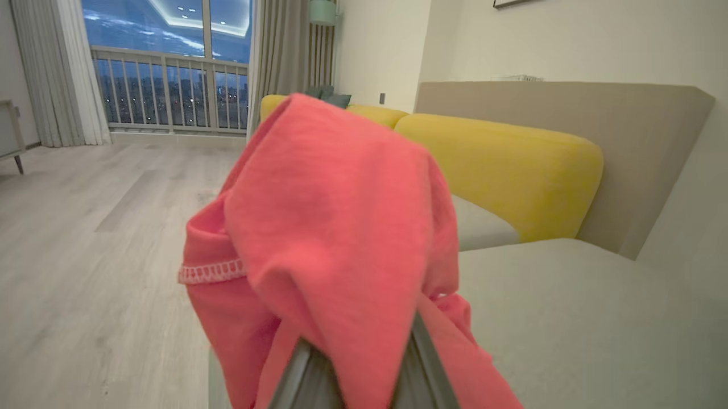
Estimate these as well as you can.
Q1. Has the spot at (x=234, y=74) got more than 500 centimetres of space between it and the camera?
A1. No

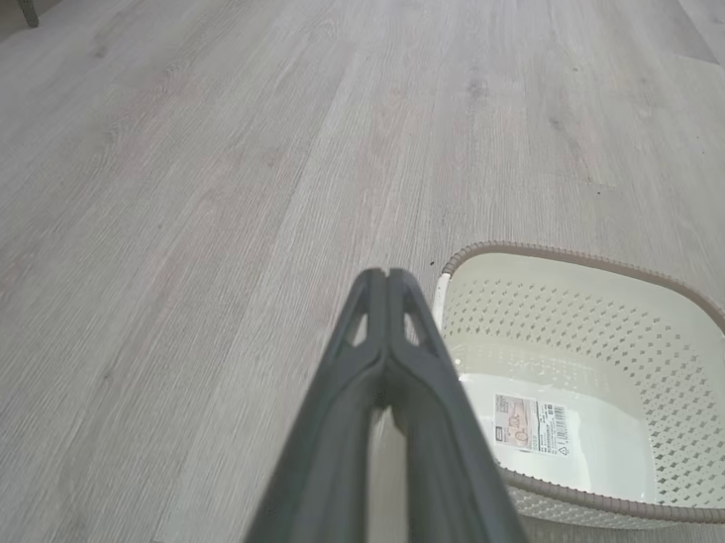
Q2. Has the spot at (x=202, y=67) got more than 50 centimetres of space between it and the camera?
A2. Yes

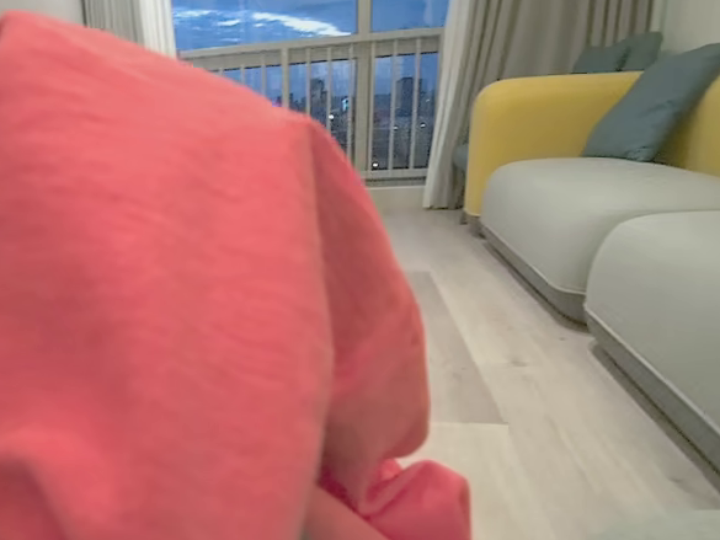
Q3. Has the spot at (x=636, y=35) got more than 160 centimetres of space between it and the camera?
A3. Yes

